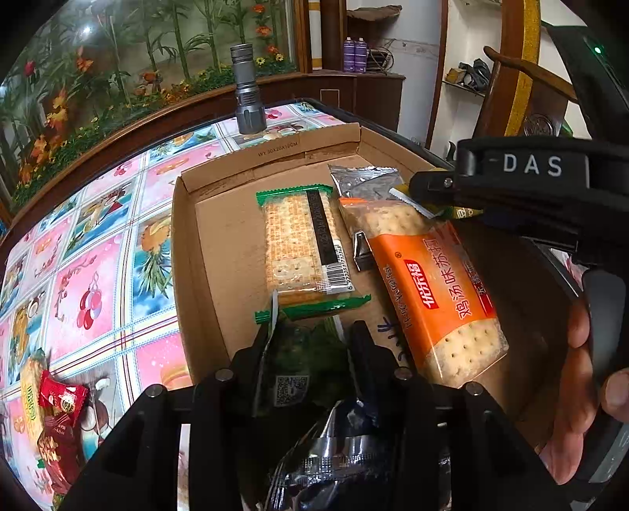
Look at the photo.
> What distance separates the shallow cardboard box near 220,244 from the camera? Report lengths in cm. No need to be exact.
18 cm
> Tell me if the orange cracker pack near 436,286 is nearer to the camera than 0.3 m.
Yes
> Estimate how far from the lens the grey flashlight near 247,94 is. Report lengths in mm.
289 mm
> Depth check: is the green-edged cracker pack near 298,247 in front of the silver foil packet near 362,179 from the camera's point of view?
Yes
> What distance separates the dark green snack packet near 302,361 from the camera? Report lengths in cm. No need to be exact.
11 cm
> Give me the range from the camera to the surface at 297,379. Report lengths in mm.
102 mm
